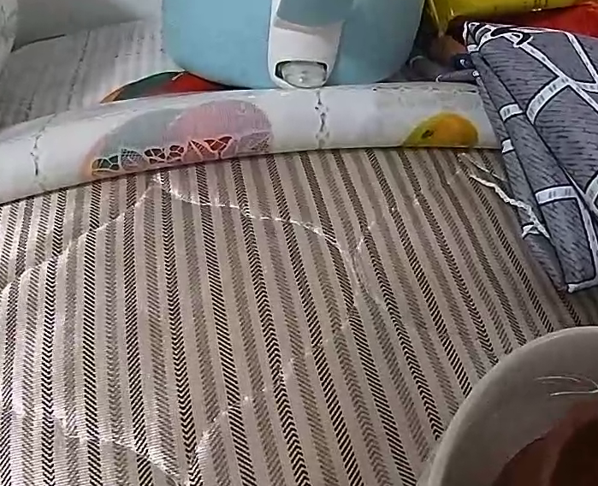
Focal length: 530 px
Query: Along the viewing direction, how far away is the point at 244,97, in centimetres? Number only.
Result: 23.0
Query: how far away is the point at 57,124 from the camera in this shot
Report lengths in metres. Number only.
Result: 0.221
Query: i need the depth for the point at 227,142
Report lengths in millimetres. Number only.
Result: 226
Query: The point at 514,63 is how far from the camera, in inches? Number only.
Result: 8.4
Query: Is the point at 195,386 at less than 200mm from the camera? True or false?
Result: True
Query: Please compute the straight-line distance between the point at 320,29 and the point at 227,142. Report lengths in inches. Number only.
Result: 2.7
